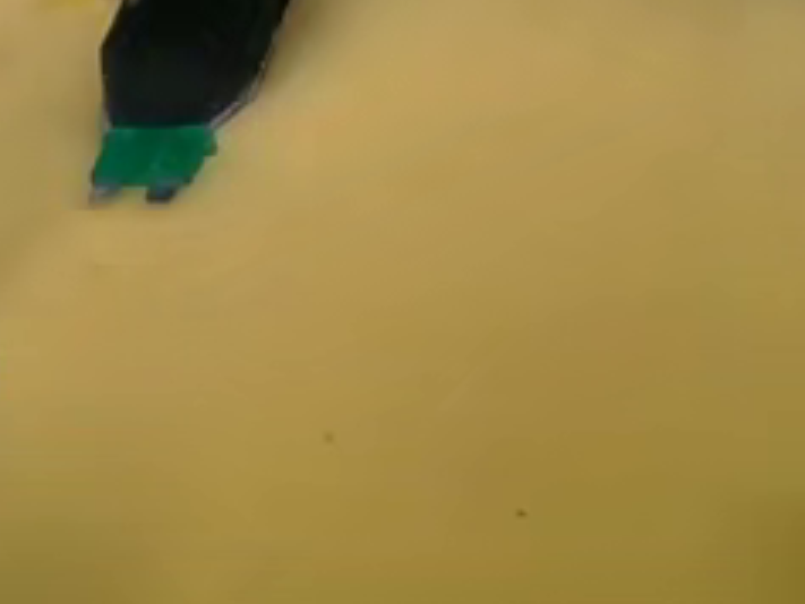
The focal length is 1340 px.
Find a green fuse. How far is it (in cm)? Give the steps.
Pixel: (144, 161)
Edges: (96, 164), (202, 164)
Span in pixels = 202 - 96 = 106 px
Real span ≈ 1.7 cm
Depth = focal length * real span / span in pixels = 1340 * 1.7 / 106 = 21.5 cm
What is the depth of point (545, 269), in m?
0.184
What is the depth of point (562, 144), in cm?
21.2
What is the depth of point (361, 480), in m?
0.152
